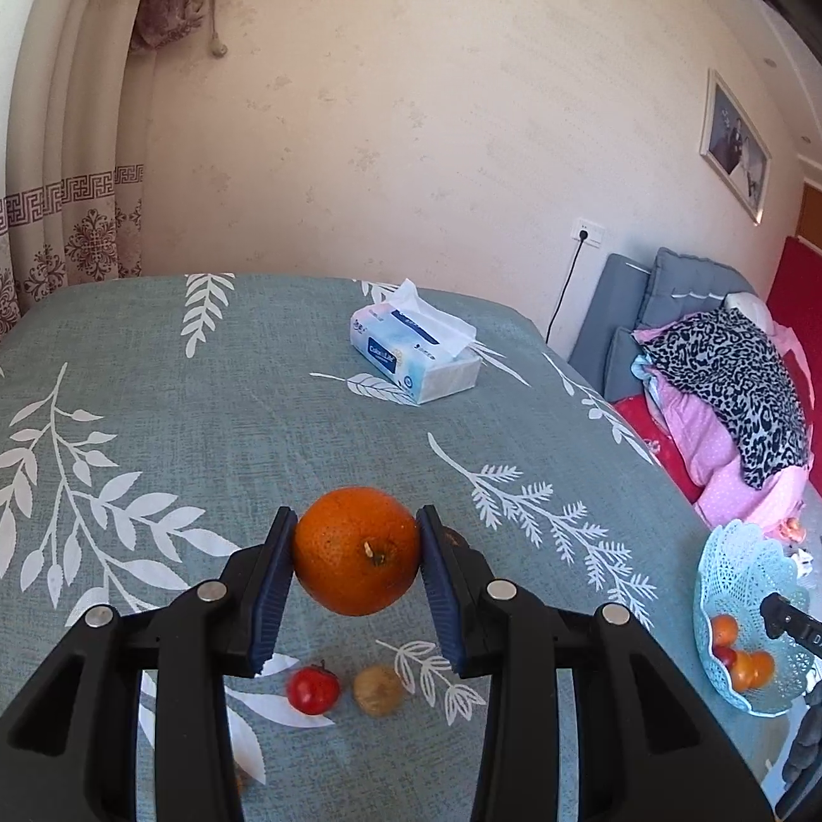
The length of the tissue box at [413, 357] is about 15 cm.
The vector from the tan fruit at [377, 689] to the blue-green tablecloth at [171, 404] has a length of 28 cm.
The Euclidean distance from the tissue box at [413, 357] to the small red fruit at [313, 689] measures 30 cm.
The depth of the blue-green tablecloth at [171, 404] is 32 cm.
